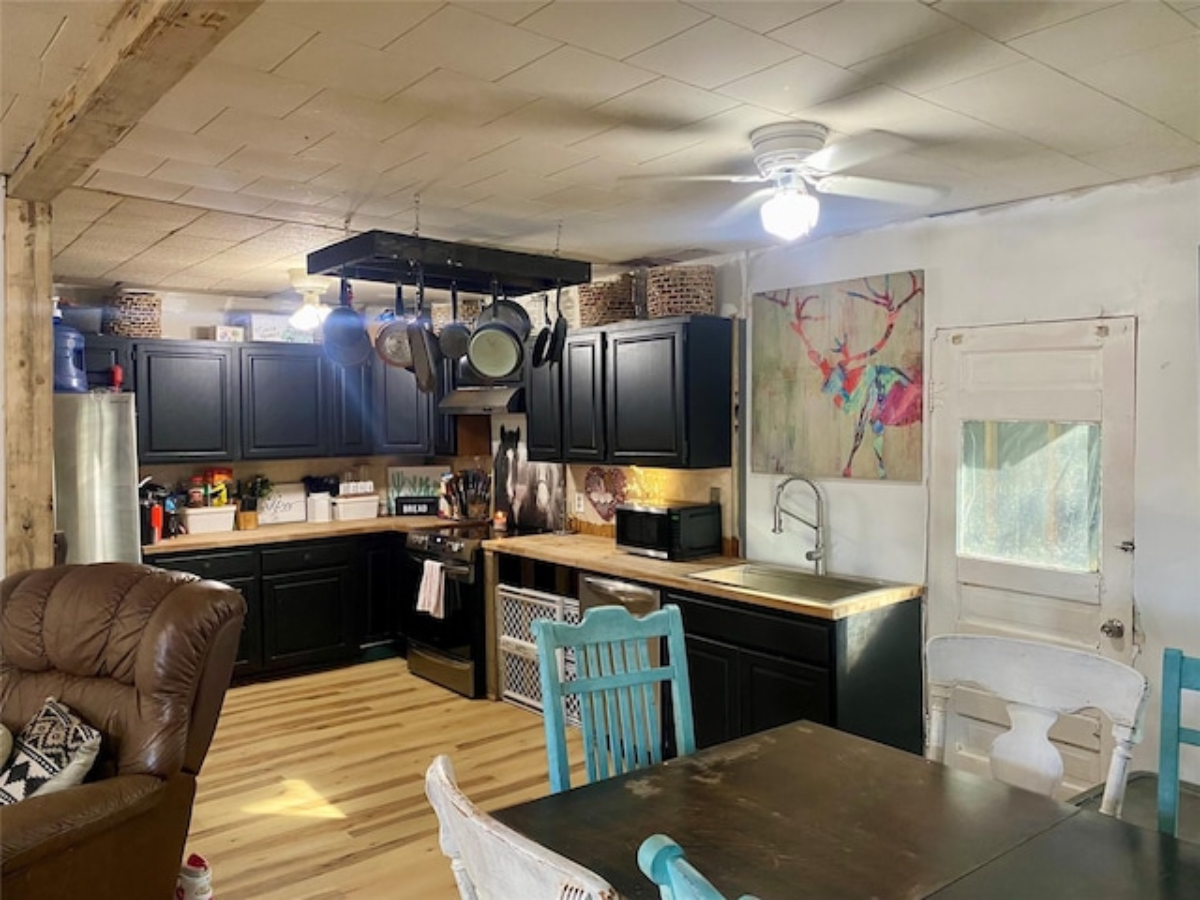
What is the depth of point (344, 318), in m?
3.592
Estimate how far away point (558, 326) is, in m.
3.724
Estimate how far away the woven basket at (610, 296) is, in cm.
486.7
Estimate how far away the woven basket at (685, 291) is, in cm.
444.1
